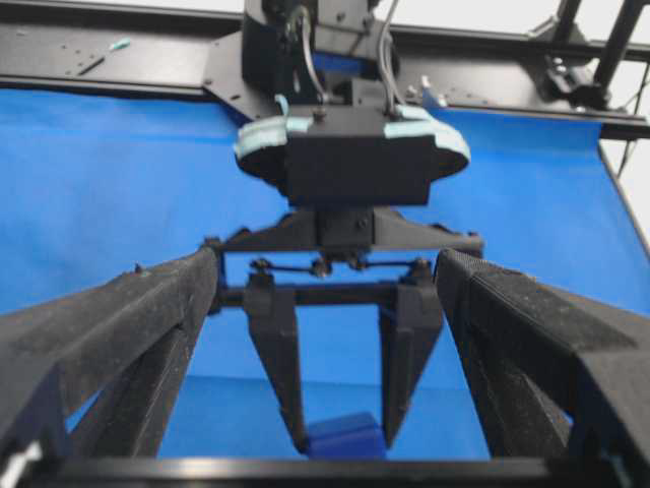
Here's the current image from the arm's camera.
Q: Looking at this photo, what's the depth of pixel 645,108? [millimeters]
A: About 723 mm from the camera.
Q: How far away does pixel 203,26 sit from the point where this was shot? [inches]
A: About 30.6 in from the camera.
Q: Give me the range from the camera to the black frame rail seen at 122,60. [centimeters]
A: 71.9 cm, roughly.
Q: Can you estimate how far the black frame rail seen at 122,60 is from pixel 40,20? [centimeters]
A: It's about 13.7 cm.
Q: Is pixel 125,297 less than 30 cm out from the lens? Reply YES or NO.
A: YES
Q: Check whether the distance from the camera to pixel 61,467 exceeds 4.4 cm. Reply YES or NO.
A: YES
